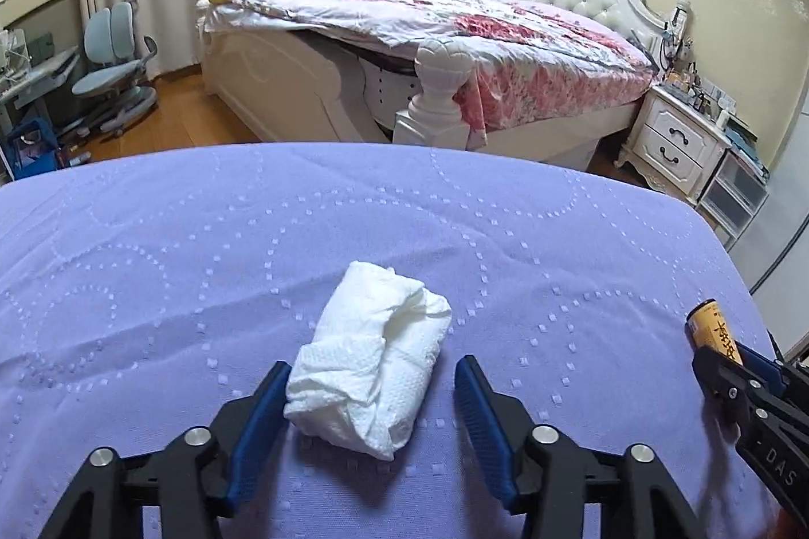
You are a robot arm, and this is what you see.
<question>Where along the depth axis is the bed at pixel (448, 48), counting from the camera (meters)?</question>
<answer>~0.448 meters</answer>
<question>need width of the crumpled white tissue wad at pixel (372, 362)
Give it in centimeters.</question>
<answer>~3.8 centimeters</answer>
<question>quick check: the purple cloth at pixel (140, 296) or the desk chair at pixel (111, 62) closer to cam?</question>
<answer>the purple cloth</answer>
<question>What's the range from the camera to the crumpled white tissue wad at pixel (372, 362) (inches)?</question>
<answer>~3.7 inches</answer>
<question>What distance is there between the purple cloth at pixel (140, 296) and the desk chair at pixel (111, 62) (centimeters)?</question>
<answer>~239.4 centimeters</answer>
